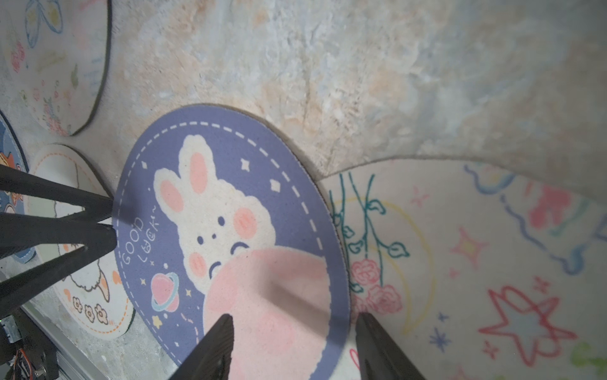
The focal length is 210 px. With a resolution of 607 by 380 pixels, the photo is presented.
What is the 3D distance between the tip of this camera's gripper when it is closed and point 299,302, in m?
0.015

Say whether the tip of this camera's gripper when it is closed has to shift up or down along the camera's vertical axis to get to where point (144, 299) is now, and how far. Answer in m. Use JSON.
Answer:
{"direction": "down", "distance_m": 0.024}

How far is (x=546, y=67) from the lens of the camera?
6.2cm

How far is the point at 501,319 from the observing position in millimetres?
76

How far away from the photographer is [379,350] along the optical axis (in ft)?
0.230

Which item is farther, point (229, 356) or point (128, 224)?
point (128, 224)

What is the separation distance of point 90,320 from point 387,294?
29.8 cm

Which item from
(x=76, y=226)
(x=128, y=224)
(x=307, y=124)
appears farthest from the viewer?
(x=128, y=224)

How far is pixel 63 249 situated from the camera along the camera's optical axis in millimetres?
222

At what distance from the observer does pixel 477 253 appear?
0.247ft

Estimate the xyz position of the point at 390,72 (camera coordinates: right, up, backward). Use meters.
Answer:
(0.035, 0.043, -0.077)

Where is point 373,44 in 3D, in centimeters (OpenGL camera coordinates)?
(2.9, 5.3, -7.8)

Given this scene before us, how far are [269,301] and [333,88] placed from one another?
10.5cm

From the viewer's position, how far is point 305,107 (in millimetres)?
92

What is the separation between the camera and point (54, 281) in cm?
13.4

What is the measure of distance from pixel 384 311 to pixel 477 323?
32 millimetres

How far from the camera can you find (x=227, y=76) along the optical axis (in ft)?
0.347

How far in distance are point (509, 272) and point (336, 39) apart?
0.328 feet

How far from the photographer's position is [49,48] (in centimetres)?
16.6

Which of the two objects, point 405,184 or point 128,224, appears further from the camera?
point 128,224

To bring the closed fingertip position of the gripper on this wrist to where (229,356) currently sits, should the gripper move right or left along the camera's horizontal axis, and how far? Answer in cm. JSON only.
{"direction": "left", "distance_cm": 2.7}

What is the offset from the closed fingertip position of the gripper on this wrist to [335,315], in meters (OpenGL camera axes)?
(0.019, -0.001, -0.007)

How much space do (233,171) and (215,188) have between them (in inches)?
0.63

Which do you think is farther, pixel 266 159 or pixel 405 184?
pixel 266 159

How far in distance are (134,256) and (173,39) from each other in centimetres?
14.6

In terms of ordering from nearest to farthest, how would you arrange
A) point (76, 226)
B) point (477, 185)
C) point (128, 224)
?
point (477, 185)
point (76, 226)
point (128, 224)

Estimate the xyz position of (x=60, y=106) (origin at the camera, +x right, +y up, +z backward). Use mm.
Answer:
(-193, 72, -175)
